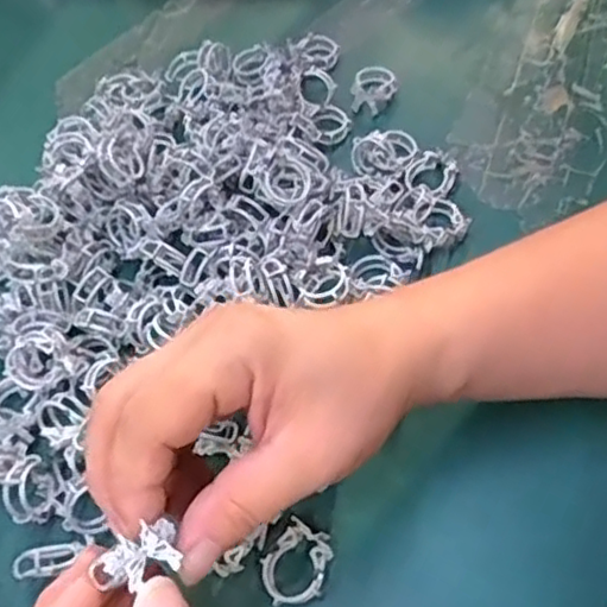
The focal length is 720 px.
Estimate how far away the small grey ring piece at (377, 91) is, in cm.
44.0
